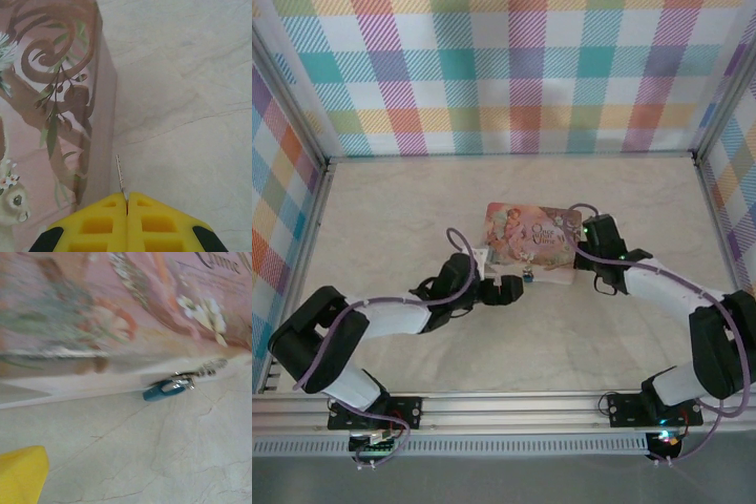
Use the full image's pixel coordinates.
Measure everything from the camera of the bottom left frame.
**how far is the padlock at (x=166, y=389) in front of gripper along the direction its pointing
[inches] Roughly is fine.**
2 in

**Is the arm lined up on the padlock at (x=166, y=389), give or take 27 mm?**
yes

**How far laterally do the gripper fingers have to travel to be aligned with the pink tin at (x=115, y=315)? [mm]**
left 13 mm

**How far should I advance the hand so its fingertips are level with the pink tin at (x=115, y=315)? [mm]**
10 mm

